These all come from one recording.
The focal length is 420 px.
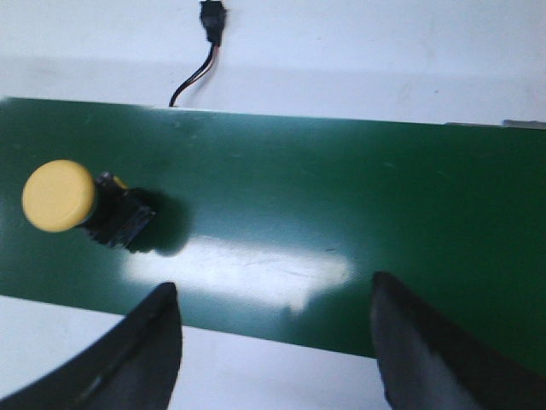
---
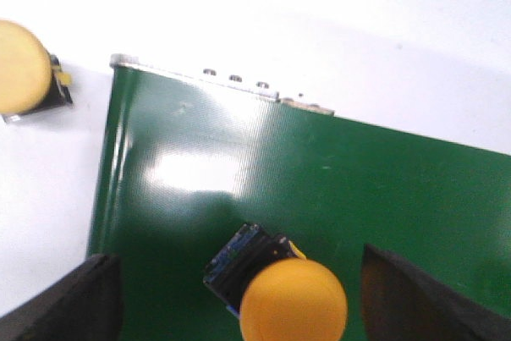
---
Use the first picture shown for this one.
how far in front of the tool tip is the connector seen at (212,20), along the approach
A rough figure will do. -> About 30 centimetres along the axis.
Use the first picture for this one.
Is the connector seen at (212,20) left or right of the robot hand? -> Left, judging by the image.
